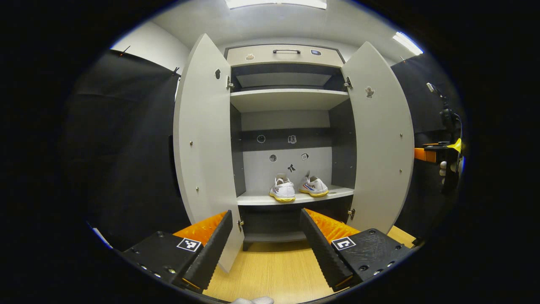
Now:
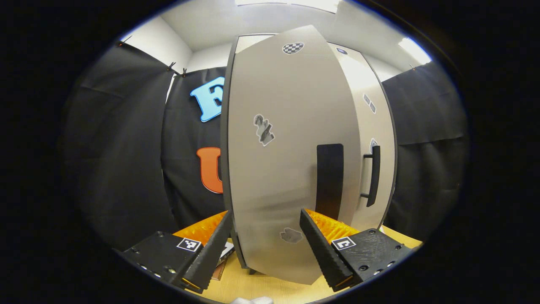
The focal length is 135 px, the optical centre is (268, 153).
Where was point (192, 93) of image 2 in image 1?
hidden
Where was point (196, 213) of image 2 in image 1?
hidden
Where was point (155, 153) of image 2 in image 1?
[167, 147]
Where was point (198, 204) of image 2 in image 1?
hidden
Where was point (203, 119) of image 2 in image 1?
hidden
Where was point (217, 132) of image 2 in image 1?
hidden
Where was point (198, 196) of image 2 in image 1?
hidden
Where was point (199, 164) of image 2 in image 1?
hidden
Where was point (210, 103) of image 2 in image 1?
hidden
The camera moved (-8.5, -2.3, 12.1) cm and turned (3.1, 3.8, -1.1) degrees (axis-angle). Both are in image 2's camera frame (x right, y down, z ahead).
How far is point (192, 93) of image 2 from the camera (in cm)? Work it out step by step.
Match in image 1: hidden, so can't triangulate
Estimated depth ≈ 73.1 cm
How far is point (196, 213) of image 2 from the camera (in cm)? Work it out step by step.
Match in image 1: hidden, so can't triangulate
Estimated depth ≈ 71.1 cm
